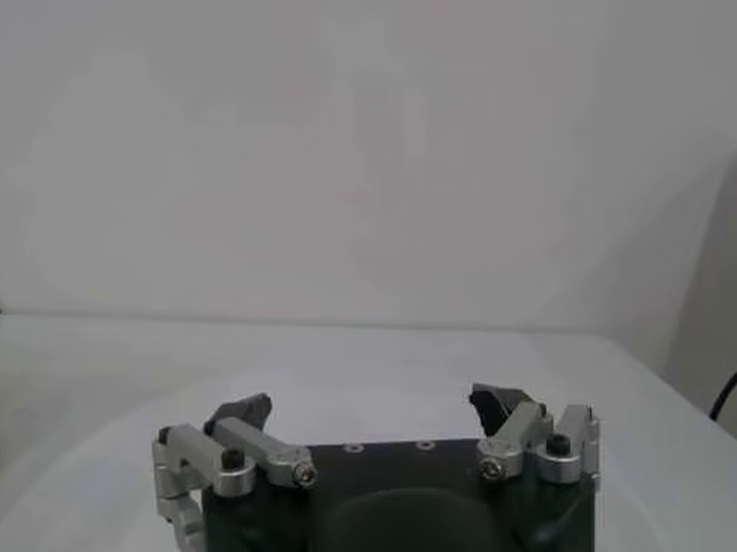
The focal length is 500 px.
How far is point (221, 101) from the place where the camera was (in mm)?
516

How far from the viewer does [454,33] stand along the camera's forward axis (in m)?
0.495

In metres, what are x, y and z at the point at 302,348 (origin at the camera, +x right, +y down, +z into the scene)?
(-0.069, 0.076, 0.513)

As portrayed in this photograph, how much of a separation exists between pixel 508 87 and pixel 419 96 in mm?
89

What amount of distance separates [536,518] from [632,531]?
0.562 feet

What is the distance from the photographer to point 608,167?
1.740 feet

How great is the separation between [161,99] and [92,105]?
0.254ft

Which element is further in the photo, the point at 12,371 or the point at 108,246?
the point at 108,246

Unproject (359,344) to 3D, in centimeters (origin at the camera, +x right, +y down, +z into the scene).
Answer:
(-1.0, 7.4, 53.3)

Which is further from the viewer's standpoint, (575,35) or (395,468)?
(575,35)

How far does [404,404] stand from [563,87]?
355 mm

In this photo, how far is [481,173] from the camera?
0.535 metres

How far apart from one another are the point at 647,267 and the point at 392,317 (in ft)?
0.948

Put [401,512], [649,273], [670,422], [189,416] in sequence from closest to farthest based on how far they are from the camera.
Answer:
[401,512] → [189,416] → [670,422] → [649,273]

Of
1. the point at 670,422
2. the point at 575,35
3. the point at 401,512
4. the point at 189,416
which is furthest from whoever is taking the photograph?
the point at 575,35

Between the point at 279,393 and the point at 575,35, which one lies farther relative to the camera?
the point at 575,35

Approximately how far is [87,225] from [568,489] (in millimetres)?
578

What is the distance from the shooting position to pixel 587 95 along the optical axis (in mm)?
510

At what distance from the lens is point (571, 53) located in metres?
0.499

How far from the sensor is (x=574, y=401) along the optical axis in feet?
1.397

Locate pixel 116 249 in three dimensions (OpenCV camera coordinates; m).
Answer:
(-0.296, -0.031, 0.566)

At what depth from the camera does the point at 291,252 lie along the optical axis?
0.564m

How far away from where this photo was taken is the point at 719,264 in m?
0.556
